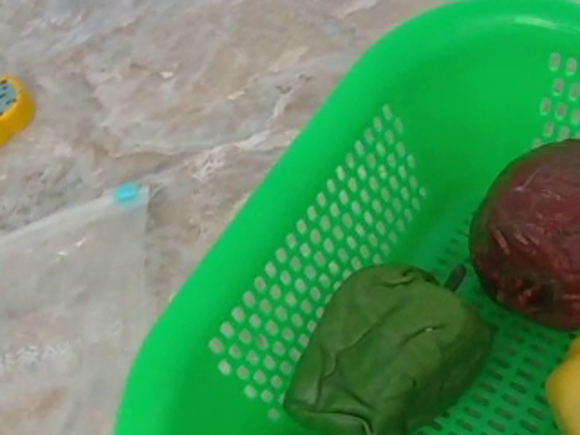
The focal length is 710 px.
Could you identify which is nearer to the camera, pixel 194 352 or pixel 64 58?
pixel 194 352

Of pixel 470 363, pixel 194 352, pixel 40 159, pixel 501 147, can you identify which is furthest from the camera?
pixel 40 159

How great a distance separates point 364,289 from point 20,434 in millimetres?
197

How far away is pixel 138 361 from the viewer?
24.9 centimetres

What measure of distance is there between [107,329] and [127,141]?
12.6 centimetres

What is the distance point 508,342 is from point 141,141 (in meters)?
0.248

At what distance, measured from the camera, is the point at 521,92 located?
315mm

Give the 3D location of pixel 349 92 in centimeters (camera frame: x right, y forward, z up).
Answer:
(2.5, 29.5, 5.1)

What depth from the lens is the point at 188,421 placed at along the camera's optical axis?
252mm

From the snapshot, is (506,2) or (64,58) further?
(64,58)

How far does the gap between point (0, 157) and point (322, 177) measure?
26.4 cm

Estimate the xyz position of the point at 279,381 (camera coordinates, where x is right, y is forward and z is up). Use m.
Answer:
(-0.005, 0.303, -0.071)

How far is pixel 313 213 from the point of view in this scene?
286 millimetres

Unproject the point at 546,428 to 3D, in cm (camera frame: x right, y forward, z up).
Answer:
(10.9, 29.3, -9.0)

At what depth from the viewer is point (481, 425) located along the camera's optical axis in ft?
0.984

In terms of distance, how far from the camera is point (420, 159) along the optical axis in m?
0.335

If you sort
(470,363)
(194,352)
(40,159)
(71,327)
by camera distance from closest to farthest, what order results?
(194,352) < (470,363) < (71,327) < (40,159)

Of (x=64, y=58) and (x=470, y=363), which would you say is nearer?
(x=470, y=363)

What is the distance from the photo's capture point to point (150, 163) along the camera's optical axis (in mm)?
427

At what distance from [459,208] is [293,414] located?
0.468 feet

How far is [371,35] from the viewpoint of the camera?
1.453ft

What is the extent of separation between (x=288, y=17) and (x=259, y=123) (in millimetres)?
88

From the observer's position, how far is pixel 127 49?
48.4 cm
